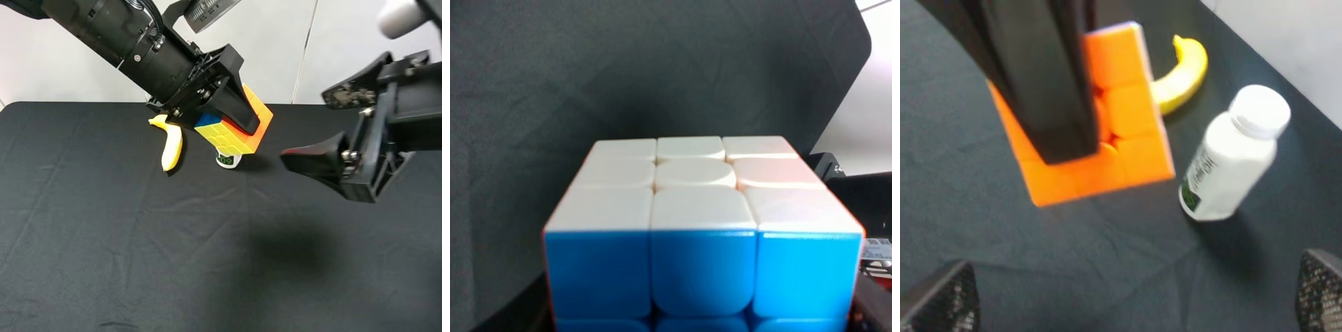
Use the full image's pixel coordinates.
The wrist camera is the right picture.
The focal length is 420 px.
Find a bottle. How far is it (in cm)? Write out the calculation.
Pixel: (1232, 162)
Edges: (1202, 139), (1266, 170)
Size in pixels = sqrt((1266 - 1202)^2 + (170 - 139)^2) = 71 px
True size ≈ 5.6 cm
Depth = focal length * true size / size in pixels = 420 * 5.6 / 71 = 33.1 cm
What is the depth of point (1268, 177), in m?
0.464
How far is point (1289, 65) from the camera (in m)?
0.540
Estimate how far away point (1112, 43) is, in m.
0.137
